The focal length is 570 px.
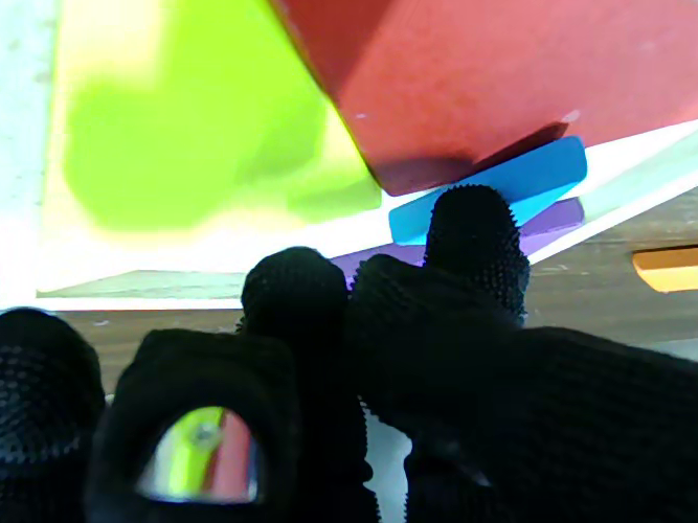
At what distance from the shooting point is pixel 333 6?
73mm

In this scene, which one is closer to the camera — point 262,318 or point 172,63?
point 172,63

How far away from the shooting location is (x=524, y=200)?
12.4cm

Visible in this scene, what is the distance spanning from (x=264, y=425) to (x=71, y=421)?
0.03 metres

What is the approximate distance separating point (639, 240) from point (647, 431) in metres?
0.20

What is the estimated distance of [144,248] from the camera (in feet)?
0.45

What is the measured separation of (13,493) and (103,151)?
58 millimetres

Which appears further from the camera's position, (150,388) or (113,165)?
(113,165)

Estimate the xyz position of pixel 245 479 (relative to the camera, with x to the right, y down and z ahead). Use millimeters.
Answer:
(-13, 28, 72)

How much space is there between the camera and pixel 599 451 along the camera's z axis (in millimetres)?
62

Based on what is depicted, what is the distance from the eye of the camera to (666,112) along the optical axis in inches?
4.58

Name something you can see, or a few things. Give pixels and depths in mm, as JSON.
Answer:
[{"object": "yellow triangle", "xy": [176, 134], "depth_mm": 95}]

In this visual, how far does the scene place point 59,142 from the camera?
0.09 m

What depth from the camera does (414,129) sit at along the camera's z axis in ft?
0.34

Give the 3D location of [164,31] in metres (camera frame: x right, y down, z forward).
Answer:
(-0.024, -0.029, 0.073)

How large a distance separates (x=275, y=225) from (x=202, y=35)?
0.07 m

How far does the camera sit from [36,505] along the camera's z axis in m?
0.08

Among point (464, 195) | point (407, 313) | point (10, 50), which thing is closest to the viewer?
point (10, 50)
